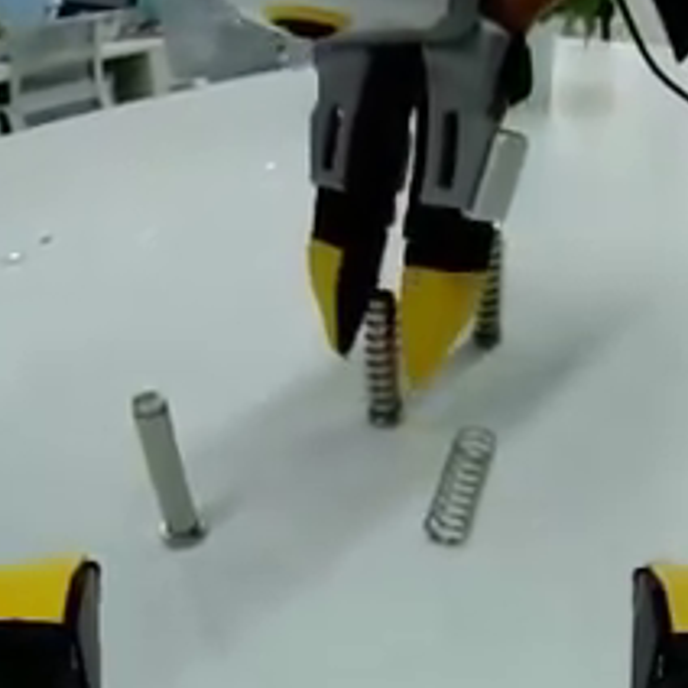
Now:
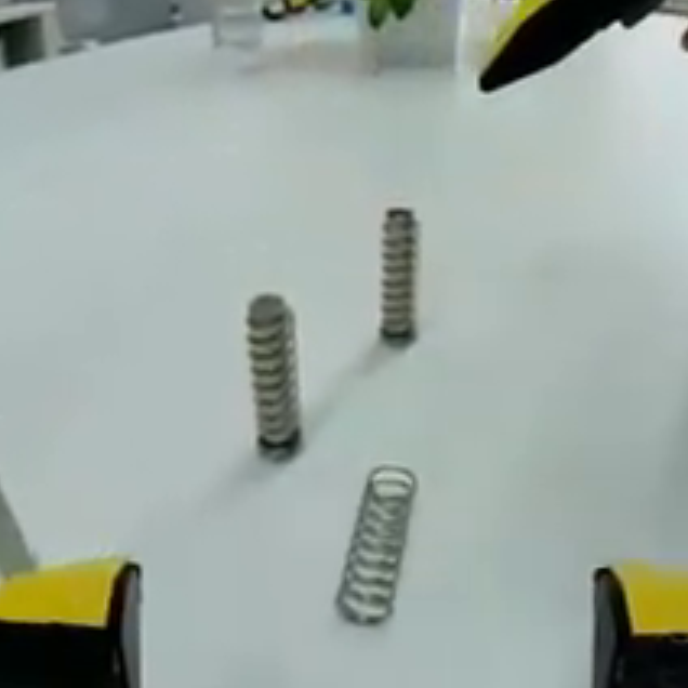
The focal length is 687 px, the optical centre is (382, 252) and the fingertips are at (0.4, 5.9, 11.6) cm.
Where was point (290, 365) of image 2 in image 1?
[396, 347]
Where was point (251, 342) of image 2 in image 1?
[368, 326]
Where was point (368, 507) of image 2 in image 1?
[448, 470]
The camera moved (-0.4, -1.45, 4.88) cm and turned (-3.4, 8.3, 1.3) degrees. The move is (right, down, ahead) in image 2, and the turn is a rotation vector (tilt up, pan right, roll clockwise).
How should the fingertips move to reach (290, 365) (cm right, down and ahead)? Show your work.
In image 1: (396, 347)
Lens distortion: small
Without the rotation = (396, 347) rotated by (3.4, -8.3, -1.3) degrees = (298, 307)
Shift in y = 307 - 365 = -58 px
Pixels from centre = 307 - 252 = 55 px
Depth = (focal length * move down - pixels from centre * move ahead) / shift = (687 * (-1.45) - 55 * 4.88) / (-58) = (-996.15 - 268.4) / (-58) = -1264.55 / (-58) = 21.8 cm
Right of the camera = (x - centre x) * depth / focal length = (290 - 382) * 21.8 / 687 = -2.9 cm
Down from the camera = (y - centre y) * depth / focal length = (365 - 252) * 21.8 / 687 = 3.6 cm
From the fingertips = (right, down, depth) - fingertips = (-2.9, 3.6, 21.8) - (0.4, 5.9, 11.6) = (-3.3, -2.3, 10.2) cm
Between the fingers? no
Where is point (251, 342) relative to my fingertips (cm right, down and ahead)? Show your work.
In image 1: (368, 326)
Lens distortion: small
Without the rotation = (368, 326) rotated by (3.4, -8.3, -1.3) degrees = (269, 287)
Shift in y = 287 - 342 = -55 px
Pixels from centre = 287 - 252 = 35 px
Depth = (focal length * move down - pixels from centre * move ahead) / shift = (687 * (-1.45) - 35 * 4.88) / (-55) = (-996.15 - 170.8) / (-55) = -1166.95 / (-55) = 21.2 cm
Right of the camera = (x - centre x) * depth / focal length = (251 - 382) * 21.2 / 687 = -4.0 cm
Down from the camera = (y - centre y) * depth / focal length = (342 - 252) * 21.2 / 687 = 2.8 cm
From the fingertips = (right, down, depth) - fingertips = (-4.0, 2.8, 21.2) - (0.4, 5.9, 11.6) = (-4.4, -3.1, 9.6) cm
Between the fingers? no
